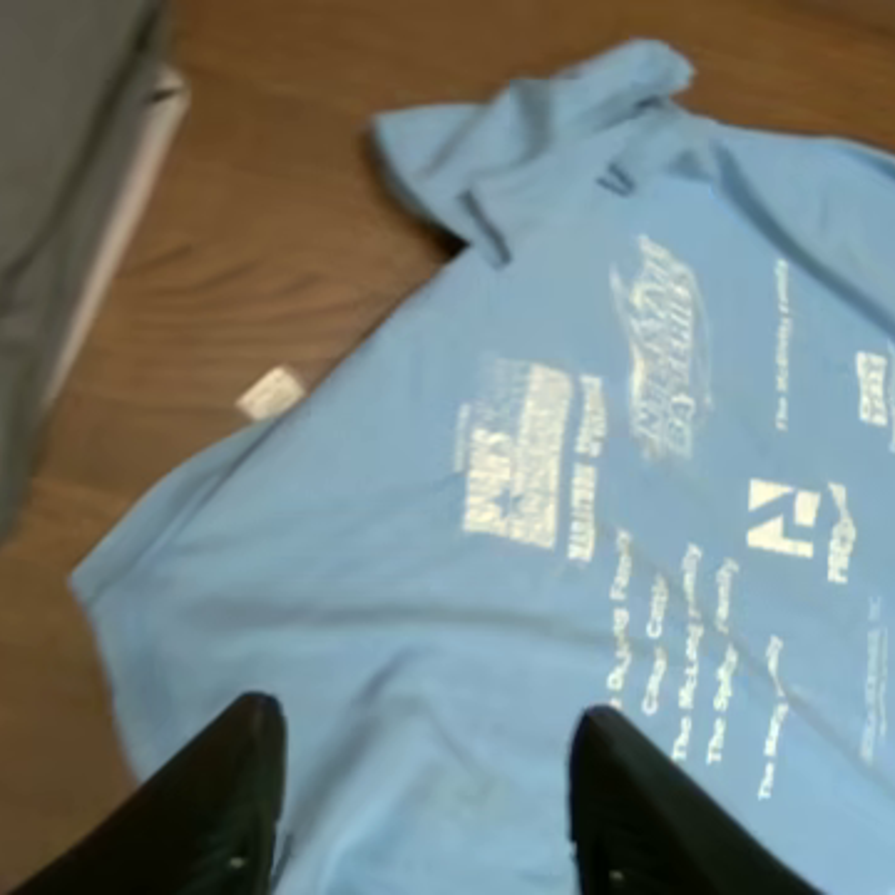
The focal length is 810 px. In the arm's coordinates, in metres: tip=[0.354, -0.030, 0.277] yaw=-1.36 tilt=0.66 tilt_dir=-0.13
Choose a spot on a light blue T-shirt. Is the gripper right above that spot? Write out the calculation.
Light blue T-shirt: at (754, 471)
Where the gripper would land: (273, 617)
Gap right in the picture ~ 0.251 m
Gap up in the picture ~ 0.076 m
Picture right, in the arm's axes = (cos(yaw), sin(yaw)) = (cos(-1.36), sin(-1.36)) = (0.209, -0.978)
Picture up, in the arm's axes = (-sin(yaw), cos(yaw)) = (0.978, 0.209)
Move = gap right * picture right + gap up * picture up = 0.251 * (0.209, -0.978) + 0.076 * (0.978, 0.209) = (0.127, -0.230) m
Target = tip + move = (0.354, -0.030) + (0.127, -0.230) = (0.481, -0.260) m
Length of the move = sqrt(0.127**2 + (-0.230)**2) = 0.263 m
Lined up (within 0.02 m)? 0.263 >= 0.02, so no
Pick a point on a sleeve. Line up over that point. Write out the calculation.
Sleeve: at (493, 162)
Where the gripper would land: (273, 617)
Gap right in the picture ~ 0.099 m
Gap up in the picture ~ 0.224 m
Picture right, in the arm's axes = (cos(yaw), sin(yaw)) = (cos(-1.36), sin(-1.36)) = (0.209, -0.978)
Picture up, in the arm's axes = (-sin(yaw), cos(yaw)) = (0.978, 0.209)
Move = gap right * picture right + gap up * picture up = 0.099 * (0.209, -0.978) + 0.224 * (0.978, 0.209) = (0.240, -0.050) m
Target = tip + move = (0.354, -0.030) + (0.240, -0.050) = (0.594, -0.080) m
Length of the move = sqrt(0.240**2 + (-0.050)**2) = 0.245 m
Lined up before the move (within 0.02 m)? 0.245 >= 0.02, so no
